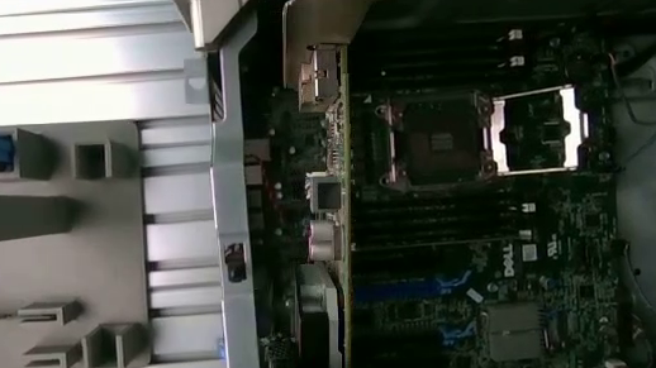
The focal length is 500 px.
### I'd like to know the width of the square processor socket at (x=440, y=135).
81 mm

### What's the depth to the square processor socket at (x=440, y=135)?
401 mm

